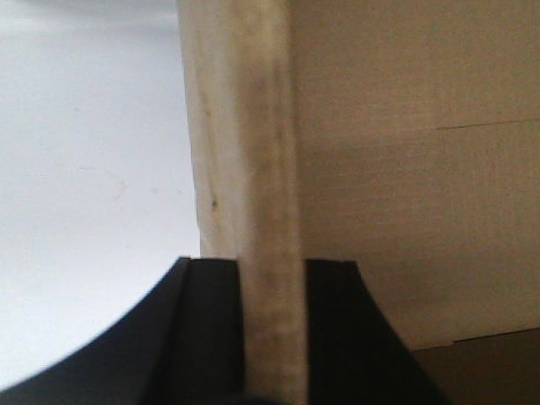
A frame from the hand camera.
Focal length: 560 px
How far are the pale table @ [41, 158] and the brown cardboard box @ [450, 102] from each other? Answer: approximately 39.5 centimetres
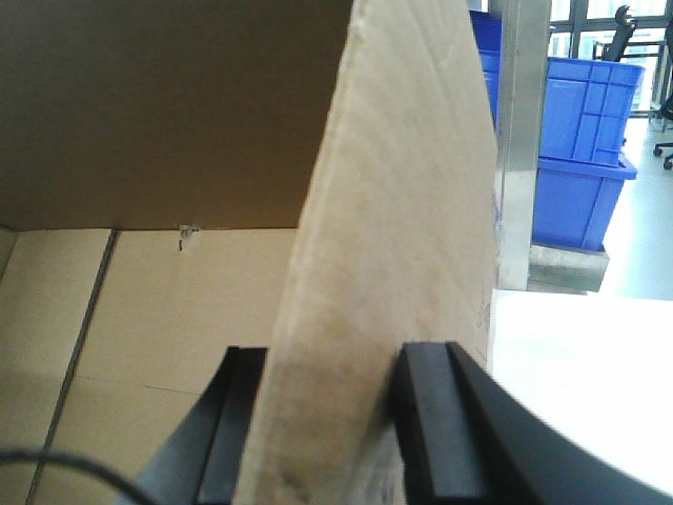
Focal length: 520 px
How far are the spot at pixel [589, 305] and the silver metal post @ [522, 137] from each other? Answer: approximately 31.7 centimetres
